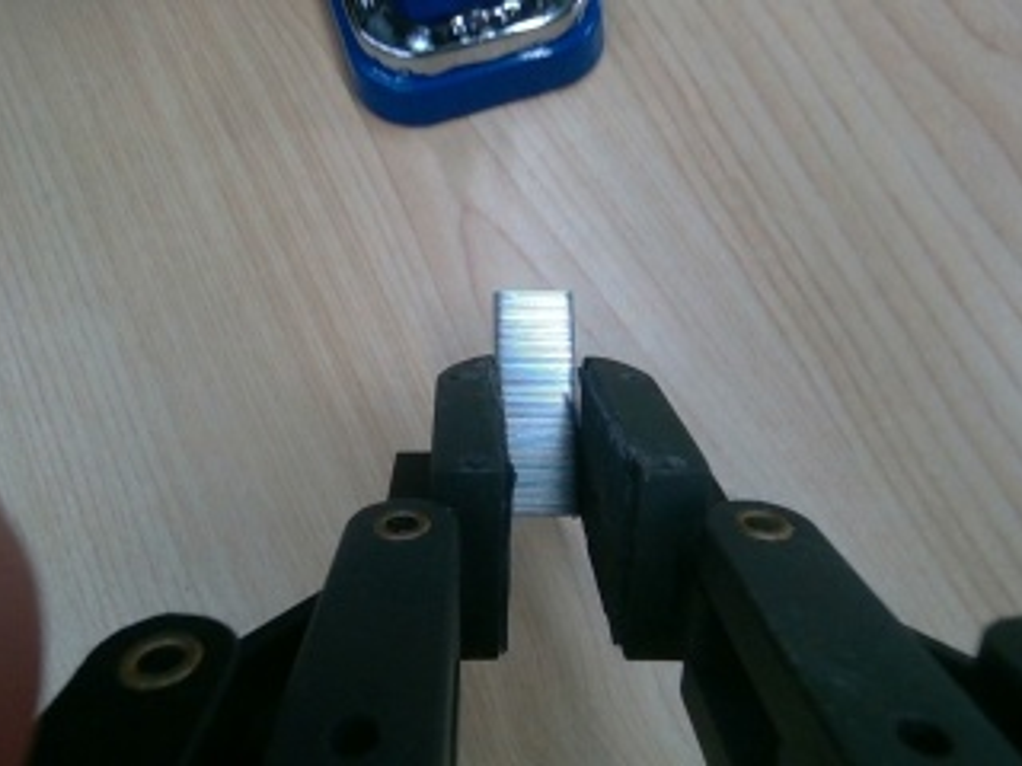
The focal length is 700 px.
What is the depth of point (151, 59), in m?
0.16
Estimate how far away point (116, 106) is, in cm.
15.6
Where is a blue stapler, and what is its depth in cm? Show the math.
Position in the image: (448, 55)
Endpoints: (349, 62), (595, 62)
Size in pixels = 595 − 349 = 246 px
Actual size ≈ 5.4 cm
Depth = focal length × actual size ÷ size in pixels = 700 × 5.4 ÷ 246 = 15.4 cm
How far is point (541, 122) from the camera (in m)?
0.15
